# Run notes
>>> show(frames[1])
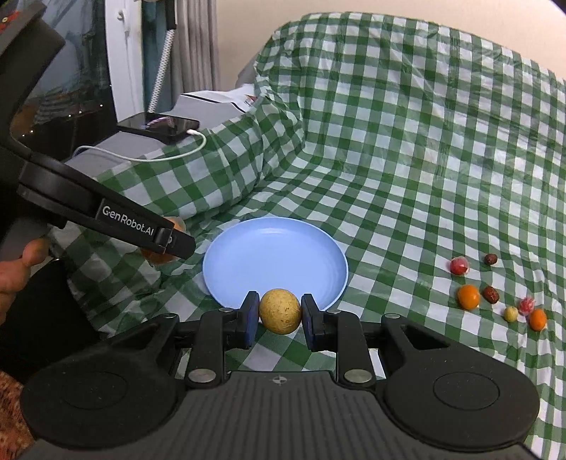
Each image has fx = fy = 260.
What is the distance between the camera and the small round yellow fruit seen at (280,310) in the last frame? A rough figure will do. Around 125 mm.
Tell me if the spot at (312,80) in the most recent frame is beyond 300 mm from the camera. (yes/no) yes
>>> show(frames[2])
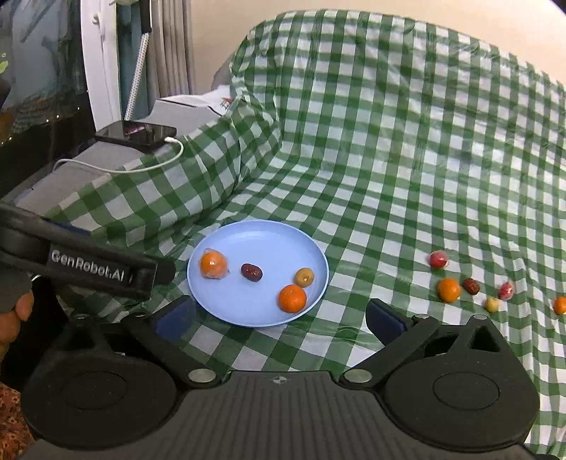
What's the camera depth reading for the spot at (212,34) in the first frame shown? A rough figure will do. Maybe 818 mm.
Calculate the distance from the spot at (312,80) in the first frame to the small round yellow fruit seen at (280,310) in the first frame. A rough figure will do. ~648 mm
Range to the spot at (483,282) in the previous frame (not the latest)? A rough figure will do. It's about 351 mm away.
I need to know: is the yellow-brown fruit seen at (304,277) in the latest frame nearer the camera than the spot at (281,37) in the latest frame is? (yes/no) yes
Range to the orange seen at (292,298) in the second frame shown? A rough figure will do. 327 mm.
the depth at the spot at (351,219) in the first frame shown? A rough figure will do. 481 mm from the camera.
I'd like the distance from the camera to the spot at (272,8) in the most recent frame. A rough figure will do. 659 mm or so.
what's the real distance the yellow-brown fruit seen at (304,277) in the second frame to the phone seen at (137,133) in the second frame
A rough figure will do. The distance is about 366 mm.
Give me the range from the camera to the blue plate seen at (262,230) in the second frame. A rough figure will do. Around 438 mm.
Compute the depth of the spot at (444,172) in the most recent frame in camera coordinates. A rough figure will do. I'd estimate 534 mm.
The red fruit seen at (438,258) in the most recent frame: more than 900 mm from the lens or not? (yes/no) no
